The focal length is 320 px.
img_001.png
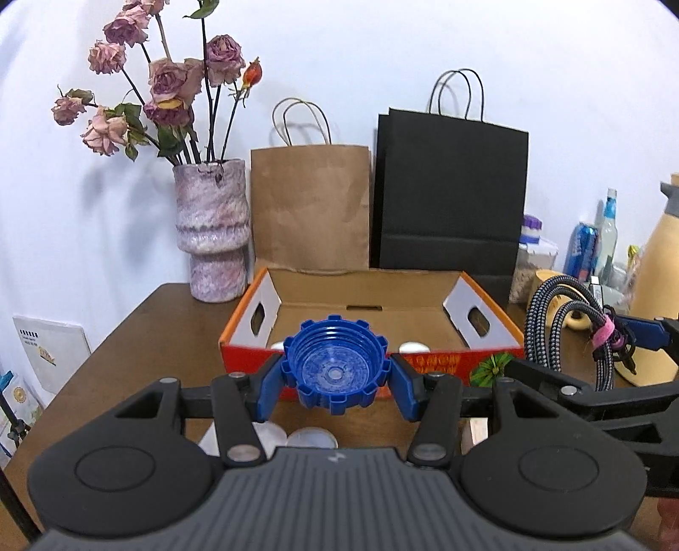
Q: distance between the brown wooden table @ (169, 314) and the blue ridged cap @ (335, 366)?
17.2 inches
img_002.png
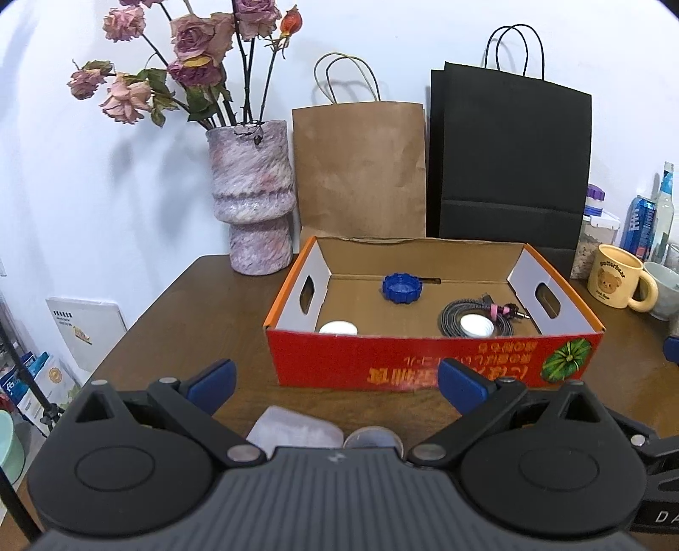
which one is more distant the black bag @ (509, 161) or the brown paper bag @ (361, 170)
the brown paper bag
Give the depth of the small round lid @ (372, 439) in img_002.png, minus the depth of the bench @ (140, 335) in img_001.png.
-7.9 inches
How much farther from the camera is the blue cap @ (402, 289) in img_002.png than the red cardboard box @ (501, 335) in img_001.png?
2.4 inches
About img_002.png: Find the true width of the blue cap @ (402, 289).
2.1 inches
